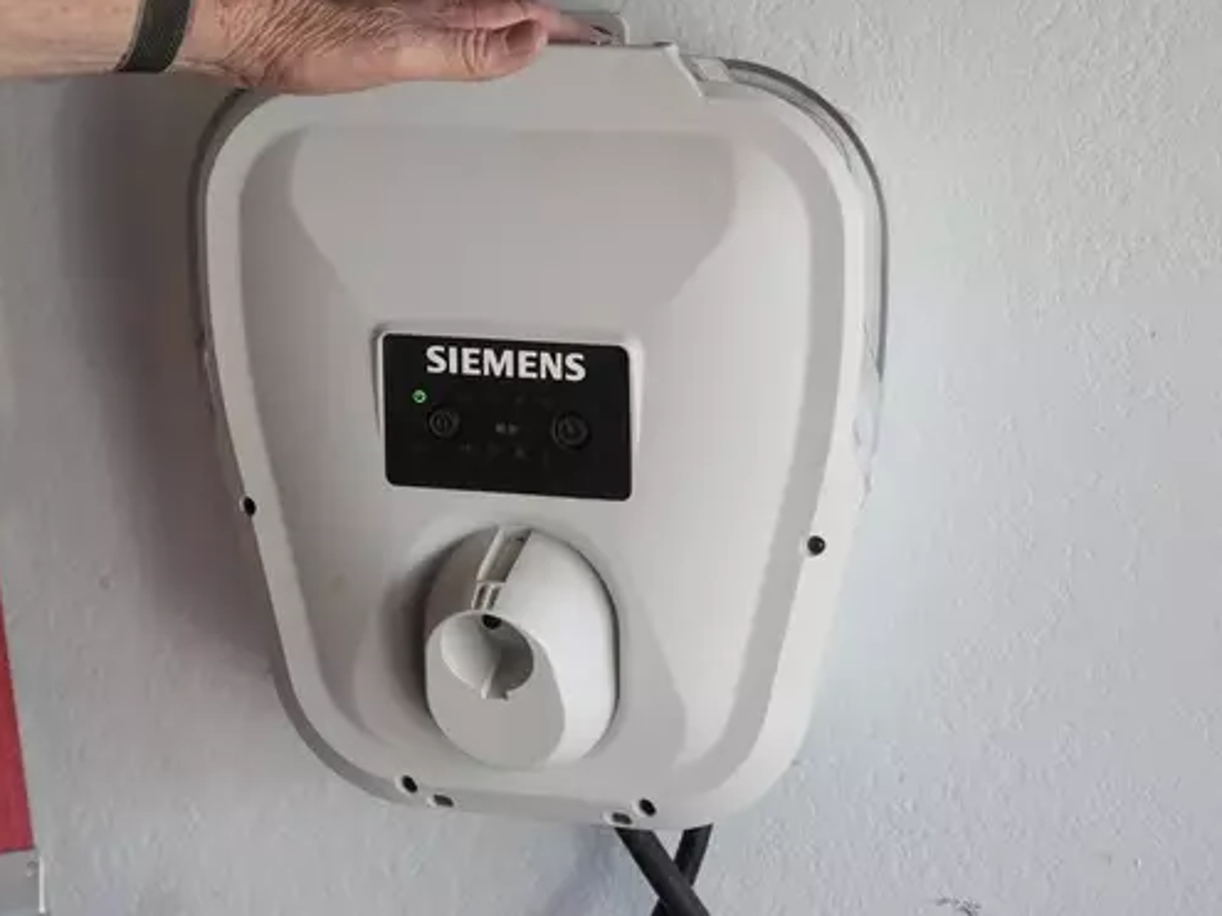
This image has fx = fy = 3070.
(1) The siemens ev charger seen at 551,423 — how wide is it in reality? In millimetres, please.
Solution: 338 millimetres
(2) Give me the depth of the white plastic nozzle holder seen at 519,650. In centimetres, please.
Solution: 161 centimetres
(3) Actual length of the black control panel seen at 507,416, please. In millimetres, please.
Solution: 129 millimetres
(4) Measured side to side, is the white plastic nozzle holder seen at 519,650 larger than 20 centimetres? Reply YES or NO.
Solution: NO
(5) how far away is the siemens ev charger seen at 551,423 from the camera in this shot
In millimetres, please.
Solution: 1586 millimetres
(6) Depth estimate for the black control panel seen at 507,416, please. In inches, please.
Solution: 63 inches
